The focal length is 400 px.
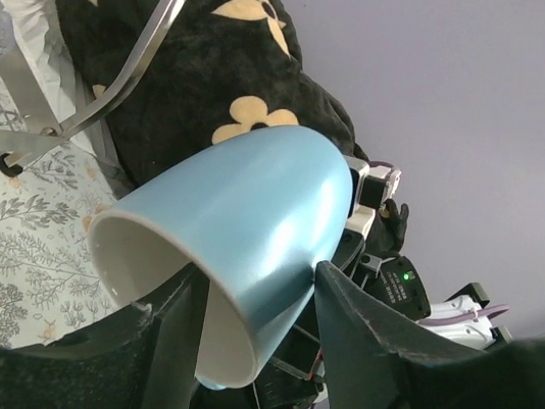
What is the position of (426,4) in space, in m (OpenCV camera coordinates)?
(0.277, -0.361, 0.728)

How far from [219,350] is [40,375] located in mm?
119

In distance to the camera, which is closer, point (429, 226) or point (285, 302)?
point (285, 302)

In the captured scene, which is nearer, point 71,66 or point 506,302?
point 71,66

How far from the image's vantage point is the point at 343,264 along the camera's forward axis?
25.1cm

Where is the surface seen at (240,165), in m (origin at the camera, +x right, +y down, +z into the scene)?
(-0.012, -0.014, 0.147)

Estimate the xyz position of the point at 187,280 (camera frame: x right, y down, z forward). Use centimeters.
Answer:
(-2.6, 2.3, 12.0)

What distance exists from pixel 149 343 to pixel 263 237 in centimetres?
5.6

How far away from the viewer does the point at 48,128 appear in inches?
14.03

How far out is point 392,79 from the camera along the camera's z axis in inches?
29.69

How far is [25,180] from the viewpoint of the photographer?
1.299ft

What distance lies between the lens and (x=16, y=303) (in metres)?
0.320

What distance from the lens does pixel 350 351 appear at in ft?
0.292

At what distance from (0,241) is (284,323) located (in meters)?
0.309

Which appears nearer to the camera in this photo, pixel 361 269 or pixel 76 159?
pixel 361 269

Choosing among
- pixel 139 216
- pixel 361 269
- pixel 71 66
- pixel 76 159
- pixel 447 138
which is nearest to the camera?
pixel 139 216

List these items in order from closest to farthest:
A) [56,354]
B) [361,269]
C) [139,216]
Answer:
[56,354] → [139,216] → [361,269]

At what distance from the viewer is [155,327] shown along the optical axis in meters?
0.085

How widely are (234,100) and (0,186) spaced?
0.289m

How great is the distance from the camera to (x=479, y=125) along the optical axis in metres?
0.744

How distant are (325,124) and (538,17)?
1.463 feet

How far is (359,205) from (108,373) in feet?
0.862

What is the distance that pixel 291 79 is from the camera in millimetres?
583
